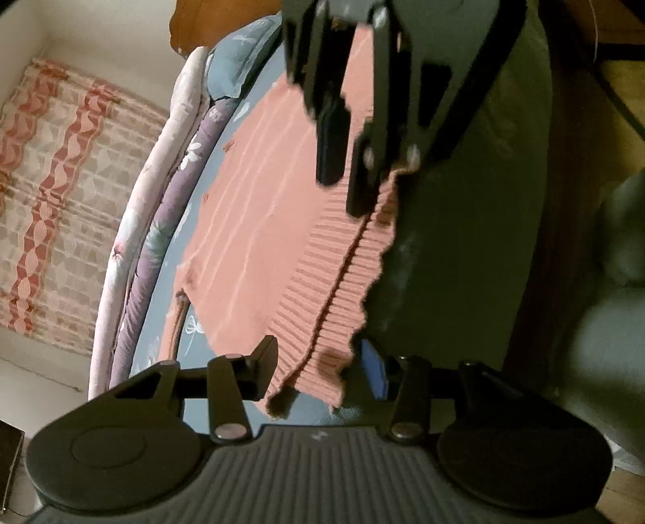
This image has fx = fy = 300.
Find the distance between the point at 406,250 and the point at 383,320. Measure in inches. 1.6 in
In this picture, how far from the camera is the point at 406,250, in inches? 6.5 in
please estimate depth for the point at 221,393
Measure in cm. 7.9 cm
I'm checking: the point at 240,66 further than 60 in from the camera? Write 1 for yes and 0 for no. 0
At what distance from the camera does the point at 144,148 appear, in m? 2.115 m
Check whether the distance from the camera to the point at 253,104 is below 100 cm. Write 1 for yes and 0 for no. 1
